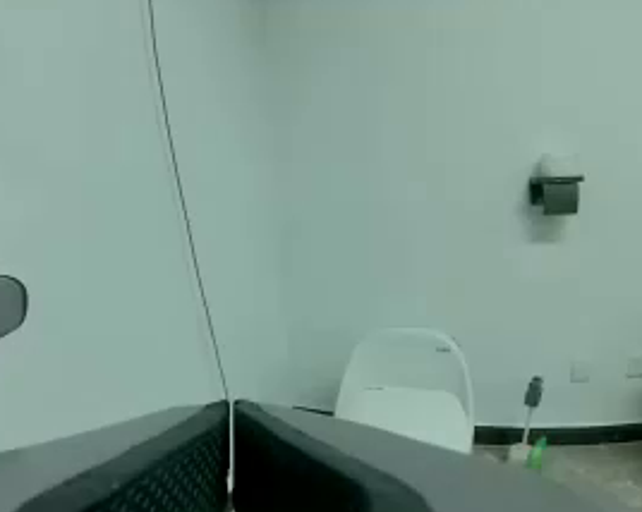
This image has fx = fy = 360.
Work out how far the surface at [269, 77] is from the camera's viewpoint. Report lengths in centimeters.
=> Approximately 149.8 cm.
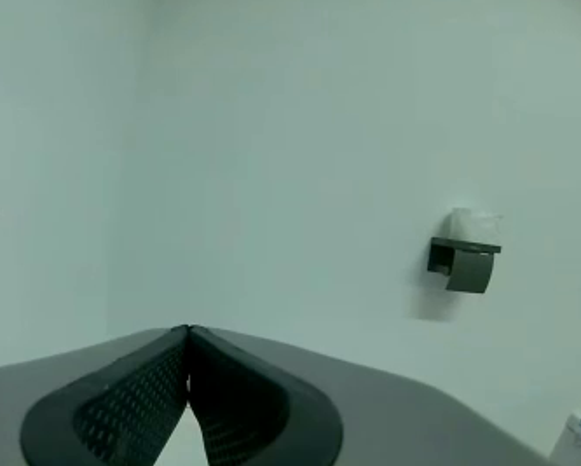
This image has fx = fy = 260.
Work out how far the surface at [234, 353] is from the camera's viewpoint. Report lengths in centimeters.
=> Approximately 9.4 cm.
